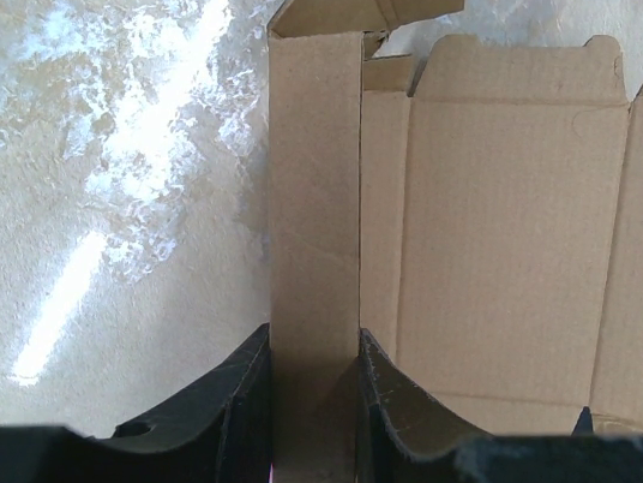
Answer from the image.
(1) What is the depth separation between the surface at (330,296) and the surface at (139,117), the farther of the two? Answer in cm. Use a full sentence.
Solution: The difference in camera distance, the surface at (139,117) minus the surface at (330,296), is 6.0 centimeters.
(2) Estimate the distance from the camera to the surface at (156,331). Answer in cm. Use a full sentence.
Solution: Measured from the camera, the surface at (156,331) is 18.5 centimeters away.
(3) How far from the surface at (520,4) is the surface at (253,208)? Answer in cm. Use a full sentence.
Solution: The direct distance between the surface at (253,208) and the surface at (520,4) works out to 14.2 centimeters.
